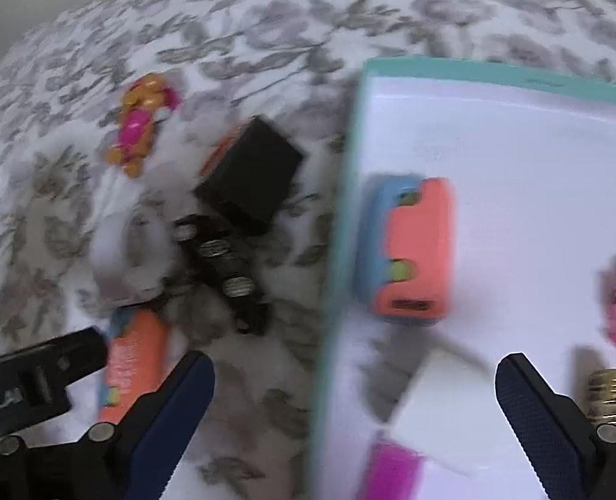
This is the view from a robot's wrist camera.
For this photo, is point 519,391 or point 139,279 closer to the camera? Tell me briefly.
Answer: It looks like point 519,391 is nearer.
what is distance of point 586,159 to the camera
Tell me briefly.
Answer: It's roughly 176mm from the lens.
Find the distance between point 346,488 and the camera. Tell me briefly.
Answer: Estimated at 143mm.
